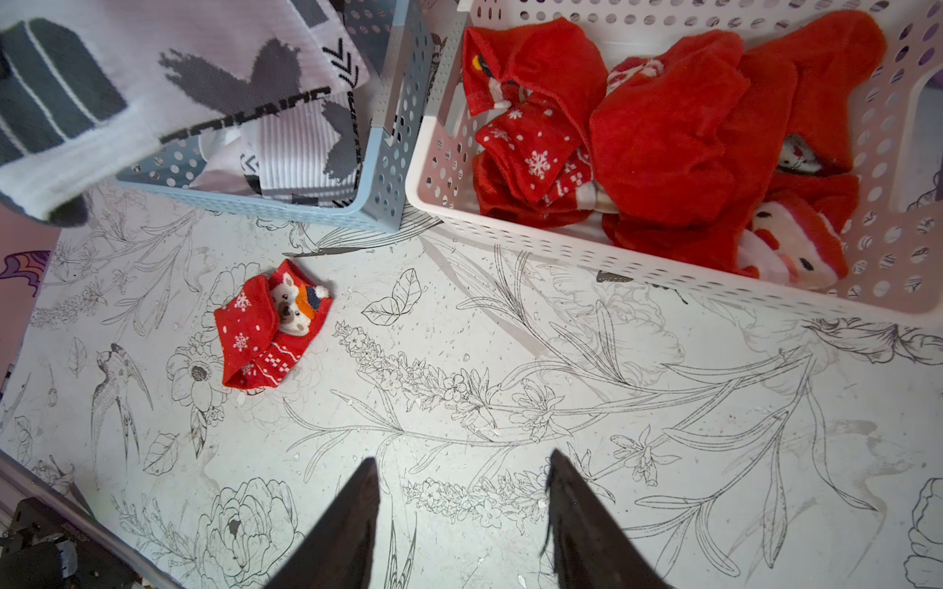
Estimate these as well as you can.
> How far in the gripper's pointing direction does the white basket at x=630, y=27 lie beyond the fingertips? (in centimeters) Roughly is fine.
The white basket at x=630, y=27 is 28 centimeters ahead.
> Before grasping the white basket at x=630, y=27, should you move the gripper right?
yes
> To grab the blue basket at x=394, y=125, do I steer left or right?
My answer: left.
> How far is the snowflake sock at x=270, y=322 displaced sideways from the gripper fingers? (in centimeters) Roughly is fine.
Estimate: 19 centimeters left.
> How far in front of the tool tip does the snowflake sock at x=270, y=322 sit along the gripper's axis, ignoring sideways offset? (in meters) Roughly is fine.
Close to 0.21 meters.
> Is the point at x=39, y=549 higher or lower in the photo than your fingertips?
The point at x=39, y=549 is lower in the photo.
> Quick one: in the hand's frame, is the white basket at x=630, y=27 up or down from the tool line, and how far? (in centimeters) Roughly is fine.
It's 15 centimeters up.
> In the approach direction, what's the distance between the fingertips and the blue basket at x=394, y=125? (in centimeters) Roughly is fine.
I'd say 23 centimeters.
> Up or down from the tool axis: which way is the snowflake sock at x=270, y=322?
You'd move down.
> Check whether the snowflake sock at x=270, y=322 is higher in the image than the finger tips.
Yes.
